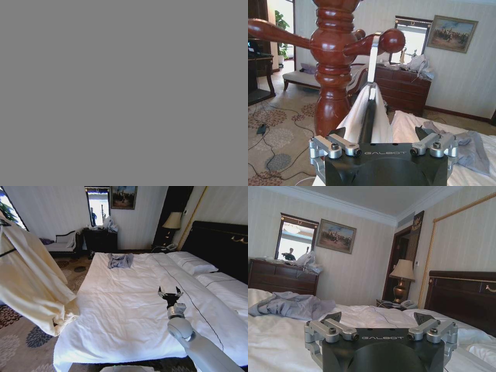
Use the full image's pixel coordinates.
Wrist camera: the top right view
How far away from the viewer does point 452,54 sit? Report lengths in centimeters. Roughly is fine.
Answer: 304 centimeters.
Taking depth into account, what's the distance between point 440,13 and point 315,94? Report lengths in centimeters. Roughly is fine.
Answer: 296 centimeters.
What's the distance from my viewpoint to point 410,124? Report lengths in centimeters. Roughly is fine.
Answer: 151 centimeters.
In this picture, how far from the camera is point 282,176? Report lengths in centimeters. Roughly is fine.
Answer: 146 centimeters.
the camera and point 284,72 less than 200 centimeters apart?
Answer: No.
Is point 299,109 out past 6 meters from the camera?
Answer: No.
